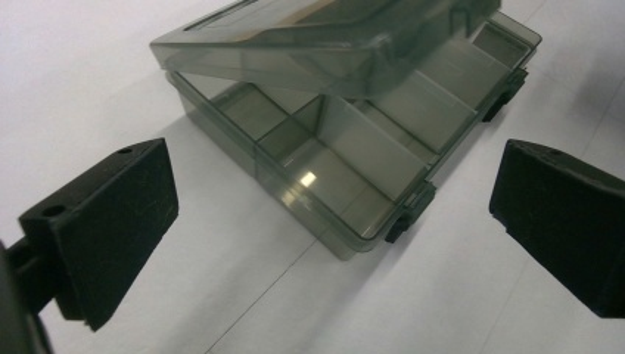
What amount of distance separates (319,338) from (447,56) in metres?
0.18

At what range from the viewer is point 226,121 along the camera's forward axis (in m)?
0.14

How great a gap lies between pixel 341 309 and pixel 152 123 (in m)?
0.15

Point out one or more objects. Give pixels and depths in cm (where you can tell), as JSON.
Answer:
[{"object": "box", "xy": [347, 177], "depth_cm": 18.4}, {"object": "raised lid", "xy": [317, 44]}]

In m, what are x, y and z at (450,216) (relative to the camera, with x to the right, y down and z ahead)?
(0.079, 0.022, 0.183)

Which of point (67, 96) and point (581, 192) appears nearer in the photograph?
point (581, 192)

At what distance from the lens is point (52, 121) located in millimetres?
178

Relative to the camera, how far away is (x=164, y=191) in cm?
8.4

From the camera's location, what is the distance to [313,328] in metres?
0.14

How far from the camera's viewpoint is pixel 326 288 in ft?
0.51

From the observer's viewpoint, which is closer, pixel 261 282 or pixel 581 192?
pixel 581 192

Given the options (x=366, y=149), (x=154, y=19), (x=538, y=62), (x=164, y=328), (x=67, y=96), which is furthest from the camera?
(x=538, y=62)

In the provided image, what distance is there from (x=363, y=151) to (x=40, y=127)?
0.18 m

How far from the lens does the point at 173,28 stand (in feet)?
0.74

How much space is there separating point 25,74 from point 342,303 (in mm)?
225

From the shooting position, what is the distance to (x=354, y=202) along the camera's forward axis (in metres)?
0.18

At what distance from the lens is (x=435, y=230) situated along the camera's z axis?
0.18 m

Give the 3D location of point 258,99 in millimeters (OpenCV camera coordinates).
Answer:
(-34, -49, 204)
